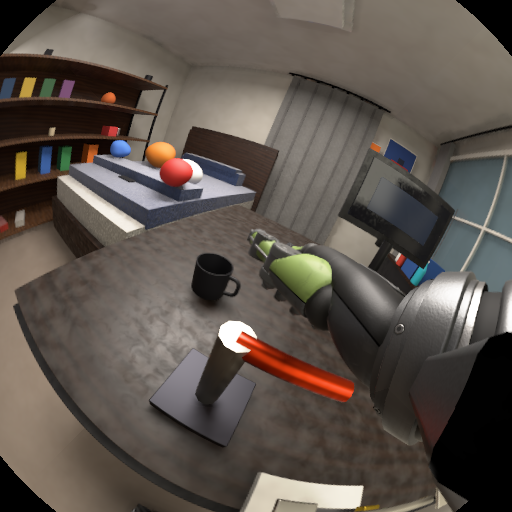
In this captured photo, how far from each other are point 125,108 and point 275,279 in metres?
2.770

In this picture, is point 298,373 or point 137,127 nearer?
point 298,373

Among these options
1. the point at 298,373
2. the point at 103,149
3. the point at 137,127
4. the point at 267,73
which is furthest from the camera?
the point at 137,127

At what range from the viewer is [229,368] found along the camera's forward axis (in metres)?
0.181

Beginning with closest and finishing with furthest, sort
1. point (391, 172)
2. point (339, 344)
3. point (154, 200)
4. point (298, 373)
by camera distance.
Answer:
point (339, 344), point (298, 373), point (391, 172), point (154, 200)

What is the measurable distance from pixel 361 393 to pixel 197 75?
14.902 ft

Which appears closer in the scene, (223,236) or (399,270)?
(223,236)

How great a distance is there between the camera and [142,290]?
0.429m

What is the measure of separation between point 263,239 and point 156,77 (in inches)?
155.01

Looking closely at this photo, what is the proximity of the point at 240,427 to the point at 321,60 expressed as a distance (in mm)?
2990

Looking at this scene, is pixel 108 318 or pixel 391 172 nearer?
pixel 108 318

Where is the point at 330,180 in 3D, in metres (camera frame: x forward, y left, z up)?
(2.410, -1.020, 1.033)

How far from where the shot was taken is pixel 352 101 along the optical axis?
1890 mm

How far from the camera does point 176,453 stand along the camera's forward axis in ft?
0.551

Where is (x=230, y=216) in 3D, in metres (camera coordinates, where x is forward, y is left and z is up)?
(1.136, 0.151, 0.234)

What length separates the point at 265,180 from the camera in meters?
2.406

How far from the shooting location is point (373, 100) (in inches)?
69.14

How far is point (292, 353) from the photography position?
43.9cm

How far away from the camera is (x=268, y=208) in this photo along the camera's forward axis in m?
2.858

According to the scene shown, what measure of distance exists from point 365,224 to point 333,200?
67.42 inches

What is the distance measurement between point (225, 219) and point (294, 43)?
89.81 inches

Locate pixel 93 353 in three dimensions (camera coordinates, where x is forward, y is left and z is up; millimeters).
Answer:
(241, 301, -180)

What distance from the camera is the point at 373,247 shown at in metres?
2.654
